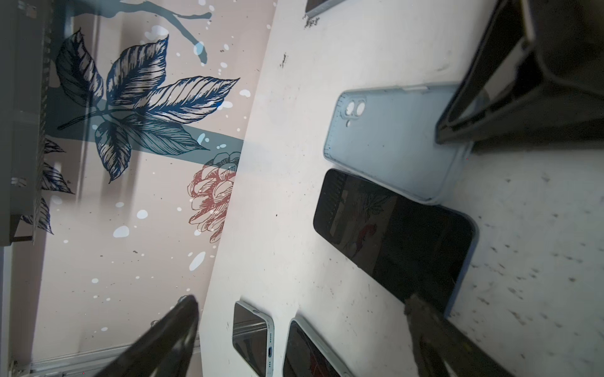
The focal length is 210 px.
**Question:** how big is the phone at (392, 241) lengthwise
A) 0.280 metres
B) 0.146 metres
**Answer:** B

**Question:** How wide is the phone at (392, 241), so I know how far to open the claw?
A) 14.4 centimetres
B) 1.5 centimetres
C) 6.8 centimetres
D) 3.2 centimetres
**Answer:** C

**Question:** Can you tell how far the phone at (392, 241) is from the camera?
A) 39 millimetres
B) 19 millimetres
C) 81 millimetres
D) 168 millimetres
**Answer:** D

